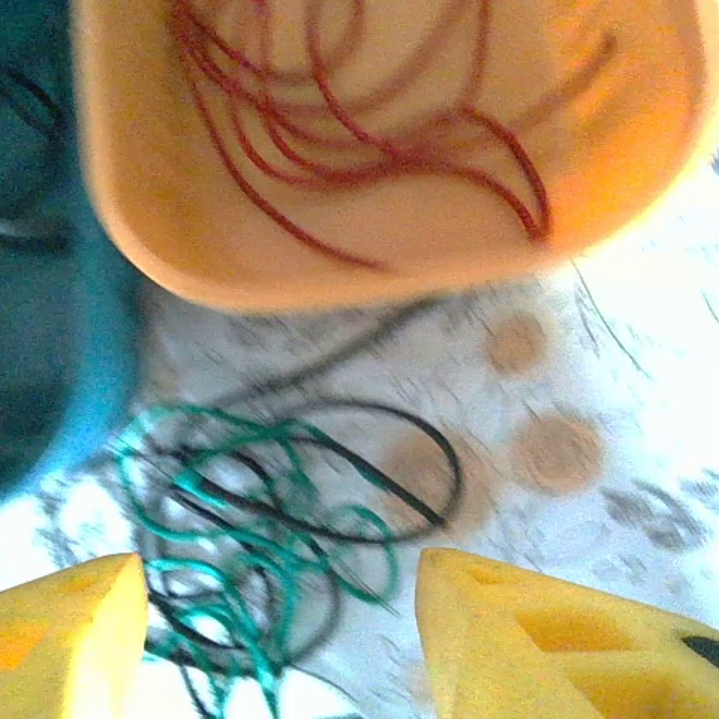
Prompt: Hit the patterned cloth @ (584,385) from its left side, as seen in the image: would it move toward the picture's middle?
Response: No.

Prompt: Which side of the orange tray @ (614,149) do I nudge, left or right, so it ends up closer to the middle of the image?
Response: Right.

